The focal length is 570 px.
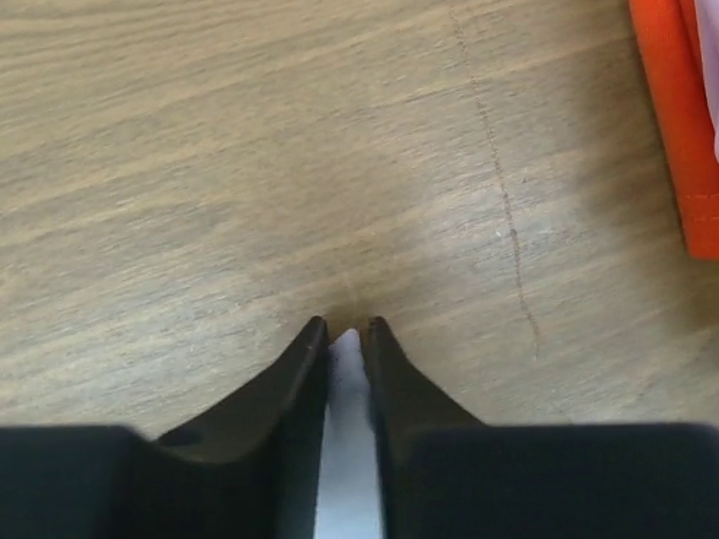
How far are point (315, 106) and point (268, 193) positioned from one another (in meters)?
0.026

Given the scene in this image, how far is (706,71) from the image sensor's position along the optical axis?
0.124 meters

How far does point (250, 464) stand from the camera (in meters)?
0.066

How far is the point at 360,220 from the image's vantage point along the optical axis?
0.152 meters

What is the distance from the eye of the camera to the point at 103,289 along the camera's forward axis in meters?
0.154

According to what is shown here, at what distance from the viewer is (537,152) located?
15.1 centimetres

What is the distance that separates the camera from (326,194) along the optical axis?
0.152 metres

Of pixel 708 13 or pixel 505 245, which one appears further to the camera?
pixel 505 245

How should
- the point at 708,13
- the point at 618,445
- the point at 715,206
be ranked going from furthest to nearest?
the point at 715,206 > the point at 708,13 > the point at 618,445

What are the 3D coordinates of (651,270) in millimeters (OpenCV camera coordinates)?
(79, 0, 151)

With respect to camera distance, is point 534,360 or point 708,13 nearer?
point 708,13

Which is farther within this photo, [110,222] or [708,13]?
[110,222]

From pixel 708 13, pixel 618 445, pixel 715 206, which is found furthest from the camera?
pixel 715 206

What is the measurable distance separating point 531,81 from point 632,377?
0.084 m

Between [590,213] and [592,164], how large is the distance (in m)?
0.013

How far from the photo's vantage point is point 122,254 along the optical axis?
0.154 metres

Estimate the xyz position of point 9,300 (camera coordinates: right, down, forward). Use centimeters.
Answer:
(-9.5, 0.8, 15.5)

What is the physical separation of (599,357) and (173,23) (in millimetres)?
145

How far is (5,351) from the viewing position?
0.155m

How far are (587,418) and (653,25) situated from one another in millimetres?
101

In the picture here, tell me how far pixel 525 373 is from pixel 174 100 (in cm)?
11.9

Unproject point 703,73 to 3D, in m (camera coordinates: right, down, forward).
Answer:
(0.078, -0.044, 0.125)

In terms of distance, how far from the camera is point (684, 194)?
5.59 inches
